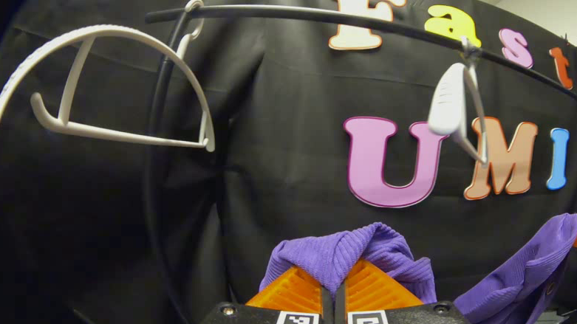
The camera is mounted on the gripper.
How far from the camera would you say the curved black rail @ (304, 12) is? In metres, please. 0.206 metres
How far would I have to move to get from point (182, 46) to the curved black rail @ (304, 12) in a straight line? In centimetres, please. 14.0 centimetres
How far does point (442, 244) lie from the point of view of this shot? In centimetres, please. 56.2 centimetres
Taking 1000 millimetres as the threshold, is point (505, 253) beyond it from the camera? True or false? False
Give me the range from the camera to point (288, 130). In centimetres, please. 62.6 centimetres
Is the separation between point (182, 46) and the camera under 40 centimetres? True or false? True
